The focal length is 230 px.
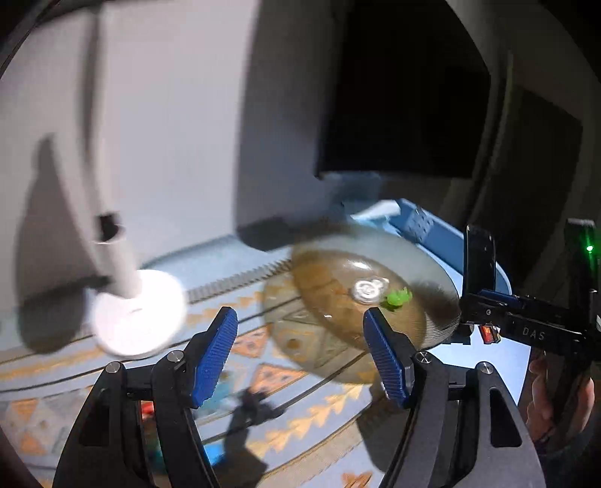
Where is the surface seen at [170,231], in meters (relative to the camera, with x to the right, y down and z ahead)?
(-0.212, -0.032, 0.342)

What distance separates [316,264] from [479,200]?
171.7 centimetres

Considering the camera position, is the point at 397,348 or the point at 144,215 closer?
the point at 397,348

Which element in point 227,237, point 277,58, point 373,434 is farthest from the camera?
point 227,237

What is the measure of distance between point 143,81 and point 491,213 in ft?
6.602

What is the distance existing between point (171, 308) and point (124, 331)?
79mm

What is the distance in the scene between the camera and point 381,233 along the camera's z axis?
42.1 cm

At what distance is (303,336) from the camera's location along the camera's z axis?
295 millimetres

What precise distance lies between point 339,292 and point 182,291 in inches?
9.59

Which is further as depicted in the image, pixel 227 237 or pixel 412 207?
pixel 412 207

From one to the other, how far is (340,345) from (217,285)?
0.205 m

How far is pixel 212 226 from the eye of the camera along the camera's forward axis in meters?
0.389

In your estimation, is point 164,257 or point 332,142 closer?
point 332,142

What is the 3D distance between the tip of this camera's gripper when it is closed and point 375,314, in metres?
0.046

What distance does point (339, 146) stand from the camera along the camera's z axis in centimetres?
31.1

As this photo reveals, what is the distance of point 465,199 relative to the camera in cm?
134.1

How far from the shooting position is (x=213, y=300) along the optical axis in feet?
1.050

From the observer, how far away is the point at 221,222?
395 millimetres

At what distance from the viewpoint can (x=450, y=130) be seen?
48.0cm

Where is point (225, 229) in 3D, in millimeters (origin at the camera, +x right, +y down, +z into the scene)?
(-133, -38, 409)

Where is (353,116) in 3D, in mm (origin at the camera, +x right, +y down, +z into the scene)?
(82, -195, 290)

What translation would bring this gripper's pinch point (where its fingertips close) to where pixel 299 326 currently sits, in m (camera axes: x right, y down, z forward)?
(0.002, 0.070, 0.177)

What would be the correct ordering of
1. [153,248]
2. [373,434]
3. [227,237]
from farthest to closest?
1. [227,237]
2. [153,248]
3. [373,434]

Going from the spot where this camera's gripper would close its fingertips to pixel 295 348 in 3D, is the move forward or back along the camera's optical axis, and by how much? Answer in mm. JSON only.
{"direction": "forward", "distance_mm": 148}

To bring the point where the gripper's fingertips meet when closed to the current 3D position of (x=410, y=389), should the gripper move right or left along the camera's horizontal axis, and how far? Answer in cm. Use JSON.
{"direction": "right", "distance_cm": 3.9}

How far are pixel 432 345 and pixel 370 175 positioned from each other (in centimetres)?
30.0

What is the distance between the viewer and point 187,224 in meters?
0.356
